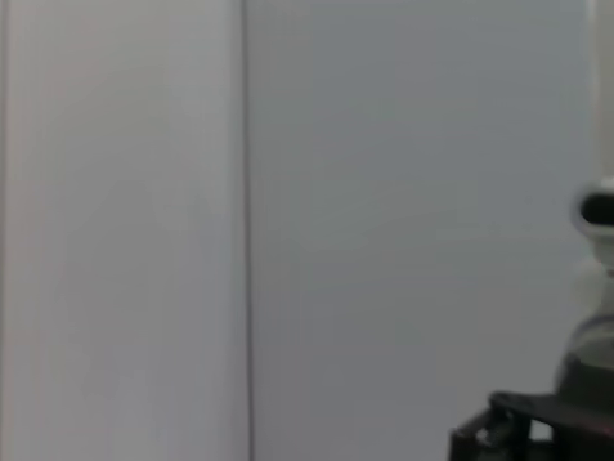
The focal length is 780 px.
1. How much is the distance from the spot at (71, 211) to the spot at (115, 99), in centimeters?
12.4 centimeters
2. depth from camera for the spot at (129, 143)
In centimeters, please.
71.8 centimeters
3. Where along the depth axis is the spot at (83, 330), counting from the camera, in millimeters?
638 millimeters
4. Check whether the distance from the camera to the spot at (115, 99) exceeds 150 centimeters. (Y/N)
N
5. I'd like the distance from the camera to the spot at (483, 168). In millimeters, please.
825 millimeters
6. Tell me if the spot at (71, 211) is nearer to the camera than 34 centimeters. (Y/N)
N
